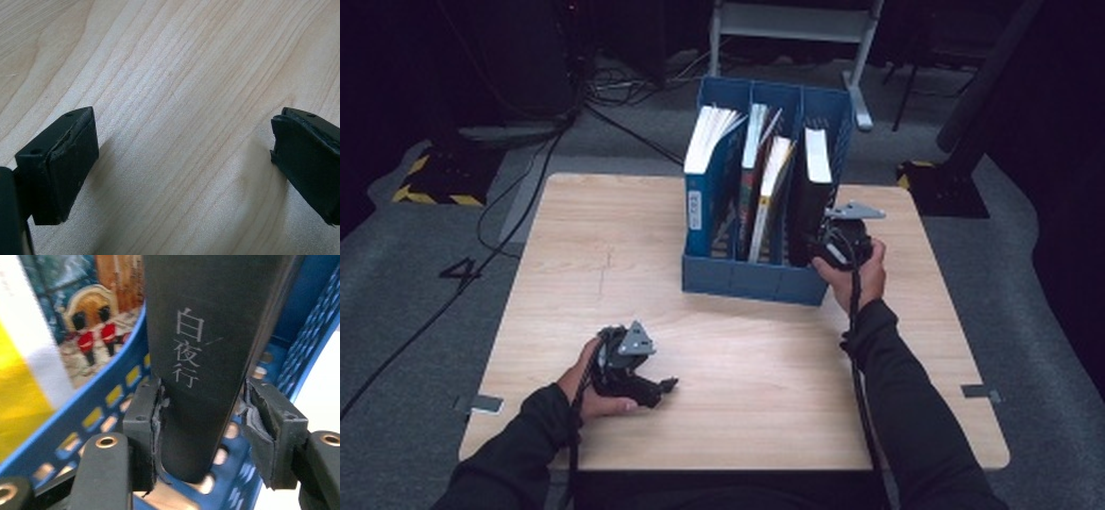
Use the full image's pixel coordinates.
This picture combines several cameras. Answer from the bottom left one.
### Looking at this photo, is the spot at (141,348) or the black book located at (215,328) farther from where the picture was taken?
spot at (141,348)

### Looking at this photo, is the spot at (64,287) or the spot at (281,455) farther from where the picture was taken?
spot at (64,287)

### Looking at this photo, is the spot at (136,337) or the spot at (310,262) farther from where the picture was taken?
spot at (310,262)

